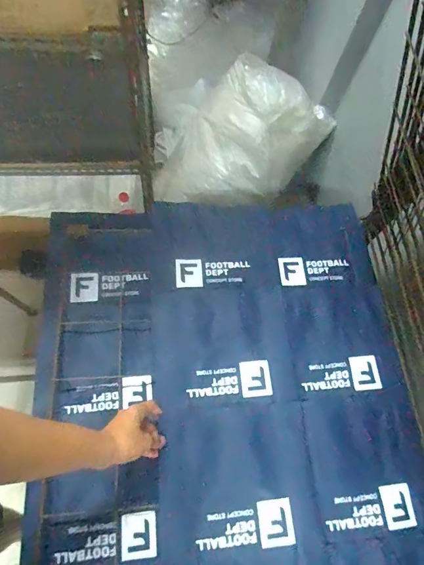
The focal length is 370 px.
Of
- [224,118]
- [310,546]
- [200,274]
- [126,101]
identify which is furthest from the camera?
[224,118]

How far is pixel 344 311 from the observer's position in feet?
2.401

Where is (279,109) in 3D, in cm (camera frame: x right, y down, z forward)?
(18.8, -47.8, 103.0)

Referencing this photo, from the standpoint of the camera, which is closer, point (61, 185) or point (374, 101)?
point (374, 101)

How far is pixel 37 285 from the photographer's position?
1370 mm

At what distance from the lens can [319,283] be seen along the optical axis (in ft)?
2.492

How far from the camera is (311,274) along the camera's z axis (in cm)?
76.7

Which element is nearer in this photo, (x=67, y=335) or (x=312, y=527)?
(x=312, y=527)

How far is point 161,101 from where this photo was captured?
1.563 m

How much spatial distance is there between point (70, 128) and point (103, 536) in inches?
37.43

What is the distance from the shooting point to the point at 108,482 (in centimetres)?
59.8

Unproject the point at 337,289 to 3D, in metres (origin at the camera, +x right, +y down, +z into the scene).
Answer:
(0.252, 0.014, 0.752)

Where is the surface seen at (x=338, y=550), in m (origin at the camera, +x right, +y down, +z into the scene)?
(0.193, 0.412, 0.571)

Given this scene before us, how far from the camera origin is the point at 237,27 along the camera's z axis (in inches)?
54.18

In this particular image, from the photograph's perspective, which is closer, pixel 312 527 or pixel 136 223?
pixel 312 527

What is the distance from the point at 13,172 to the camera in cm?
108.7

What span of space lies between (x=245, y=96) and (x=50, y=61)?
1.652 feet

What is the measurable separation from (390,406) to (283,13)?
1.405m

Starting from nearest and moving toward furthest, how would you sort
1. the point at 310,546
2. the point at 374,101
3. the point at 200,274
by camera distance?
the point at 310,546
the point at 200,274
the point at 374,101

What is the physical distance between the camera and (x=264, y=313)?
72.7cm

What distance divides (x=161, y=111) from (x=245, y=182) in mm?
649

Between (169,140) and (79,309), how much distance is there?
44.88 inches

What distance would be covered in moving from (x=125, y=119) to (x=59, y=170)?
24.9 centimetres
